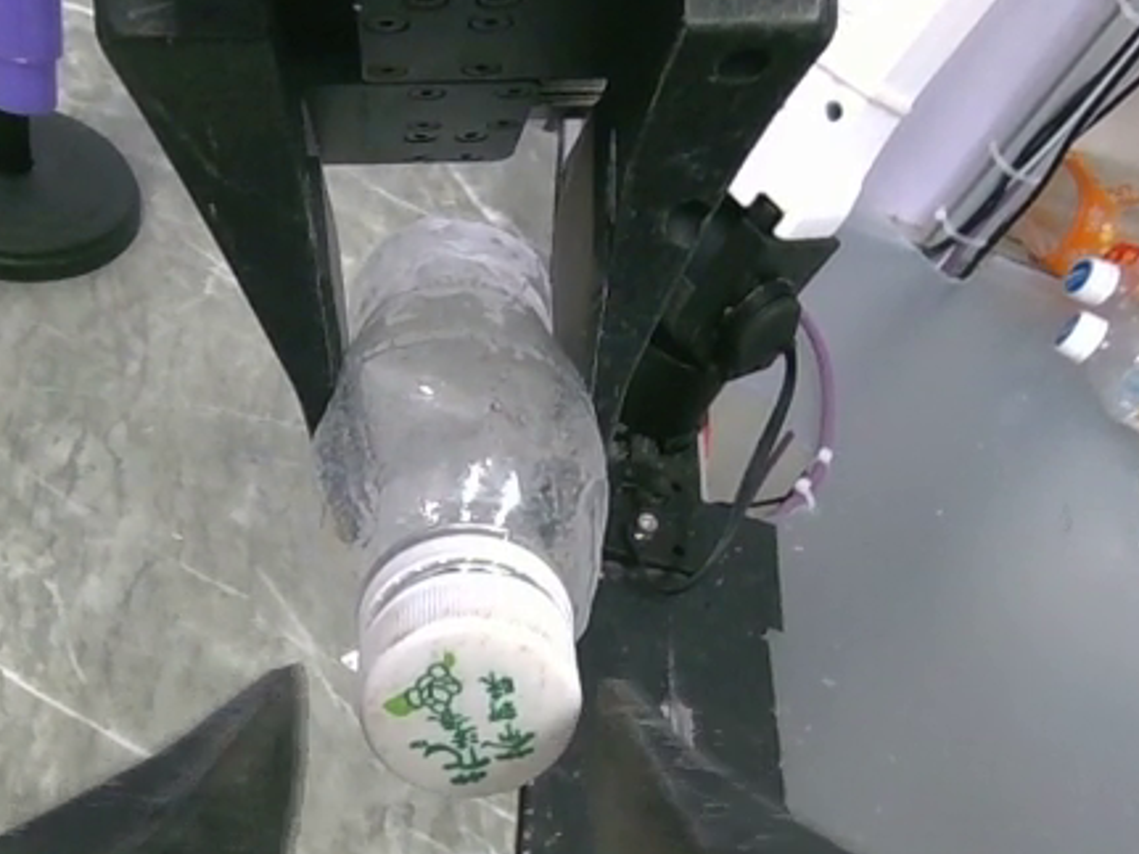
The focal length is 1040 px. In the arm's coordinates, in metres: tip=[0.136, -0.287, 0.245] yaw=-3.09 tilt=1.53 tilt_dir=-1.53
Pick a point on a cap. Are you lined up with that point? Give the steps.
Cap: pixel (466, 622)
Spot straight below the gripper: (447, 700)
Error right in the image ≈ -0.003 m
Error up in the image ≈ -0.002 m
Image right, in the arm's axes = (cos(yaw), sin(yaw)) = (cos(-3.09), sin(-3.09)) = (-0.999, -0.052)
Image up, in the arm's axes = (-sin(yaw), cos(yaw)) = (0.052, -0.999)
Move = error right × image right + error up × image up = -0.003 × (-0.999, -0.052) + (-0.002) × (0.052, -0.999) = (0.003, 0.002) m
Target = tip + move = (0.136, -0.287) + (0.003, 0.002) = (0.139, -0.285) m
Length of the move = √(0.003² + 0.002²) = 0.004 m
Lined up (within 0.02 m)? 0.004 < 0.02, so yes
